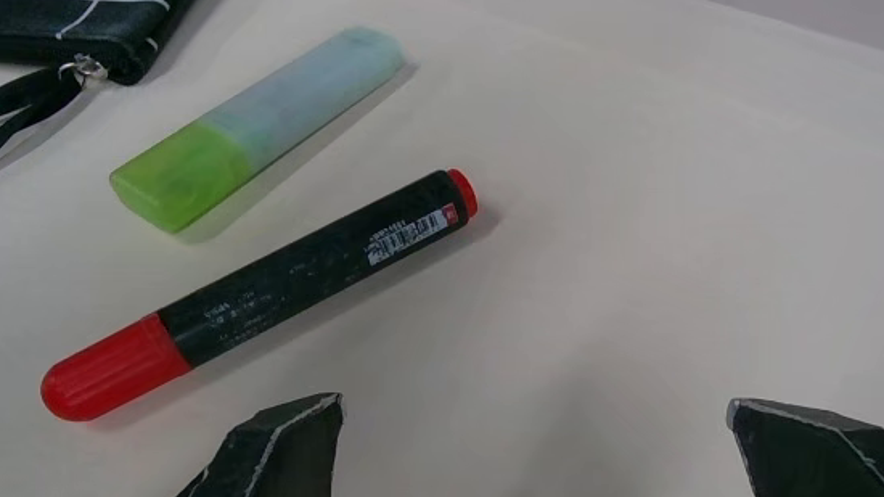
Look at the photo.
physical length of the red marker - 5 inches
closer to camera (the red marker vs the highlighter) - the red marker
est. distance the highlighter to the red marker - 3 inches
